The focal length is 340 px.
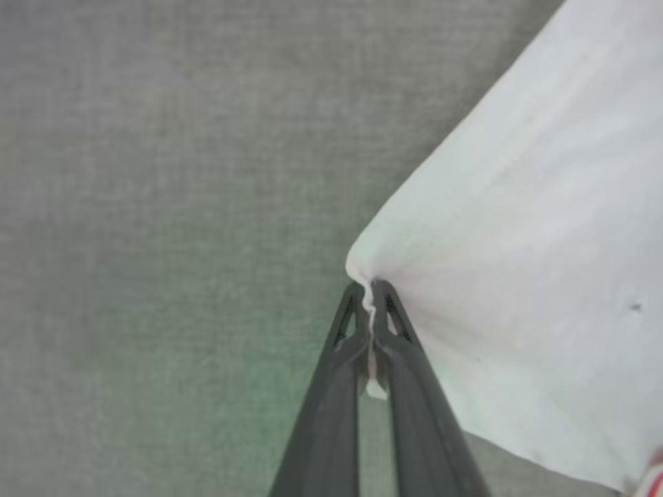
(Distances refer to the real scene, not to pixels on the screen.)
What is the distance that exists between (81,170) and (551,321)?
15.6cm

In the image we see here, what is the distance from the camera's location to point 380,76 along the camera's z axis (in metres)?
0.097

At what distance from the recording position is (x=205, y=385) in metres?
0.119

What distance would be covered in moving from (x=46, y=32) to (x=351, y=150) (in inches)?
4.35

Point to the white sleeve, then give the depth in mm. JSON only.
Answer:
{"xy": [554, 276], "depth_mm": 91}

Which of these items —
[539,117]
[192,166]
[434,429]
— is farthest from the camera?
[192,166]

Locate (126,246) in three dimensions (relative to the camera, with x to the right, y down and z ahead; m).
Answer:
(-0.066, -0.001, 0.118)

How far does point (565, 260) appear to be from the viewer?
9.0 centimetres

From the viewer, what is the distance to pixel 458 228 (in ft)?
0.304

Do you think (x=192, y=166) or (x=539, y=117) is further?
(x=192, y=166)

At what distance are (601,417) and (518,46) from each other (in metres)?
0.116

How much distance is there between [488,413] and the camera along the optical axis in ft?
0.332

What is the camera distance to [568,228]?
8.9 centimetres

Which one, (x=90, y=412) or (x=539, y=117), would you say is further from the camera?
(x=90, y=412)

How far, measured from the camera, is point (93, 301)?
12.2 cm

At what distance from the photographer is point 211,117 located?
0.354ft

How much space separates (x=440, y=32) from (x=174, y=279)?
11.2cm

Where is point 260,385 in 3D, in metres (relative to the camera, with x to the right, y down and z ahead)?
(-0.023, 0.045, 0.115)
